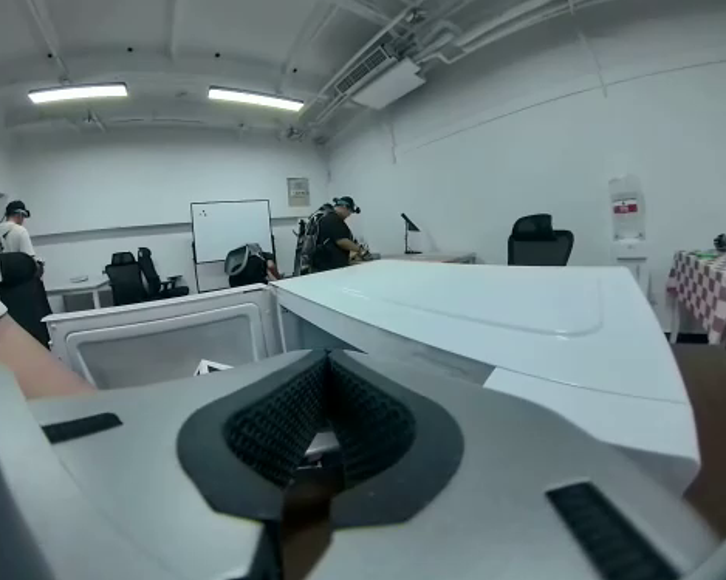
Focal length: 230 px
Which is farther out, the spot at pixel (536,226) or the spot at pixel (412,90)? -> The spot at pixel (412,90)
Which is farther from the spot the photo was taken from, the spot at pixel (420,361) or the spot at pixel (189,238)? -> The spot at pixel (189,238)
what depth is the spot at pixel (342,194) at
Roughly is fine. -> Approximately 13 ft
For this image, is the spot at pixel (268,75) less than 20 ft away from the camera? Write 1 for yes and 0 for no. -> 1
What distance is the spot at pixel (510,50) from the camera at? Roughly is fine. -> Approximately 5 ft
